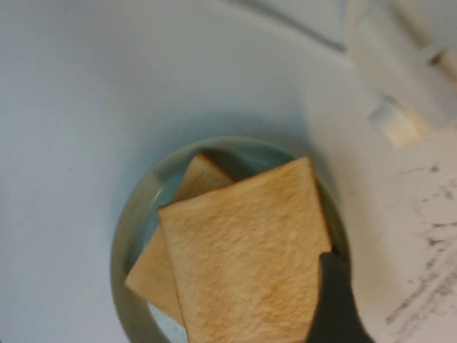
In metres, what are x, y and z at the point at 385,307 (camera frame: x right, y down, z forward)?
(0.110, 0.095, 0.296)

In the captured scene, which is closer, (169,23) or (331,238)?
(331,238)

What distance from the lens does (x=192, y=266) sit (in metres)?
0.31

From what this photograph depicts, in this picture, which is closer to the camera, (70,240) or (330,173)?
(330,173)

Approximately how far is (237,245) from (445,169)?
152 mm

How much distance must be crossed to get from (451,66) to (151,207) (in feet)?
0.84

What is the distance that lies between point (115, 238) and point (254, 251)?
0.393 ft

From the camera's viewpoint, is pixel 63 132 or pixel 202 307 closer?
pixel 202 307

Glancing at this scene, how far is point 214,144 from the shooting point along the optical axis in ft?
1.13

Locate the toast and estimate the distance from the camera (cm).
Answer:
[243, 257], 29.5 cm

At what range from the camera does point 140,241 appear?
35.7cm

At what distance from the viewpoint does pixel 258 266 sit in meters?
0.29

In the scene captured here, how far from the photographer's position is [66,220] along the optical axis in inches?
15.38

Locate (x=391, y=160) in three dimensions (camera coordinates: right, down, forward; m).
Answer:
(0.116, -0.008, 0.301)

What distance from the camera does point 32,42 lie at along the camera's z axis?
0.42 m

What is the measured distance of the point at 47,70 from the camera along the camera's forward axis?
0.41 metres

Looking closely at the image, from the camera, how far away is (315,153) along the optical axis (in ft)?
1.05

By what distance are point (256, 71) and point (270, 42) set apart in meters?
0.02
